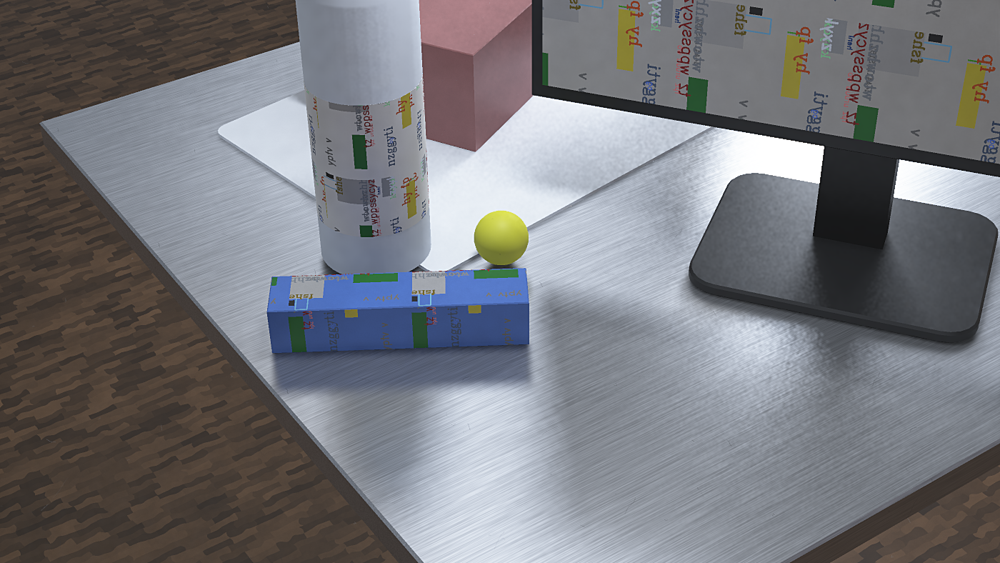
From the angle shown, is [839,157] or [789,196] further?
[789,196]

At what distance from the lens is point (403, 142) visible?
3.748ft

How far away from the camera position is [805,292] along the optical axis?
3.837 feet

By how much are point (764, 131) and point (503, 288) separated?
0.777 feet

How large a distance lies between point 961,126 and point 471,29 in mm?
429

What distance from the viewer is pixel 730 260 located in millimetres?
1204

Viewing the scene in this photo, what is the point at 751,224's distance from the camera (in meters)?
1.243

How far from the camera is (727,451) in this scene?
1045 mm

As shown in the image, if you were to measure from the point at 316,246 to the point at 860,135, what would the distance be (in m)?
0.433

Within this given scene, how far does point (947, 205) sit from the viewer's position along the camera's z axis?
1.279 metres

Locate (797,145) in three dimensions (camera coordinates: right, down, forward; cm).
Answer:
(26.1, -11.9, 135.8)

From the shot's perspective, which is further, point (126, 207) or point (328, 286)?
point (126, 207)

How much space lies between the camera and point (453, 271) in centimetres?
114.8

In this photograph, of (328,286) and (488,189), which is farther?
(488,189)

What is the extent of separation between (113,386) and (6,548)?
0.331m

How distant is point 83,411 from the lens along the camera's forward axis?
223.7 cm

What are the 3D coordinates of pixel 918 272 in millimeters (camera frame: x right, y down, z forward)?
(321, -7, 1188)
